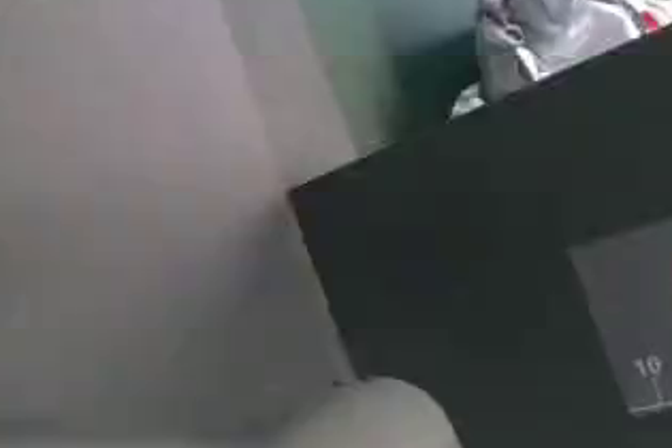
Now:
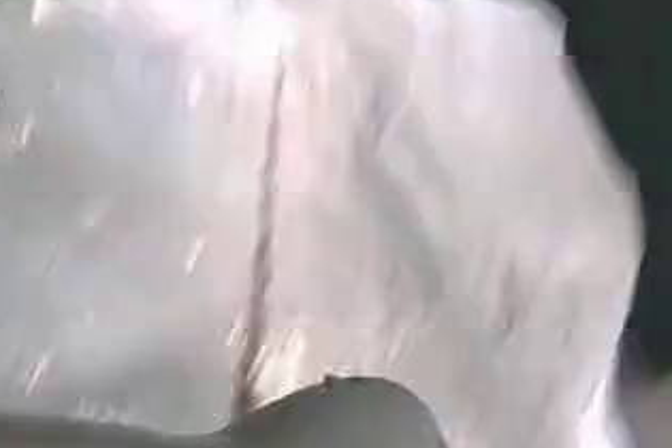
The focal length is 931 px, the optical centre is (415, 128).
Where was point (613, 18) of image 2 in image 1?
[486, 233]
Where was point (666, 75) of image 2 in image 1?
[524, 309]
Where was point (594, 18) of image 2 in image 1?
[468, 226]
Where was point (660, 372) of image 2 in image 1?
out of view
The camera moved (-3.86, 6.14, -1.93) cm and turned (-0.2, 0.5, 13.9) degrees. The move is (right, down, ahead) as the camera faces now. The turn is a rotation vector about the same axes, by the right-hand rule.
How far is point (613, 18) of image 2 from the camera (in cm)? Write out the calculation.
Same point in image 1: (486, 233)
Lens distortion: small
With the camera's turn undone = (486, 233) rotated by (0.2, -0.5, -13.9) degrees = (501, 211)
Disparity in y = 211 - 18 = 193 px
Pixels from centre = 211 - 128 = 83 px
Depth = (focal length × move down - pixels from centre × move ahead) / disparity = (931 × 6.14 - 83 × (-1.93)) / 193 = (5716.34 - (-160.19)) / 193 = 5876.53 / 193 = 30.4 cm
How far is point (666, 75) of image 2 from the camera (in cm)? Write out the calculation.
Same point in image 1: (524, 309)
Lens distortion: small
With the camera's turn undone = (524, 309) rotated by (0.2, -0.5, -13.9) degrees = (556, 275)
Disparity in y = 275 - 75 = 200 px
Pixels from centre = 275 - 128 = 147 px
Depth = (focal length × move down - pixels from centre × move ahead) / disparity = (931 × 6.14 - 147 × (-1.93)) / 200 = (5716.34 - (-283.71)) / 200 = 6000.05 / 200 = 30.0 cm
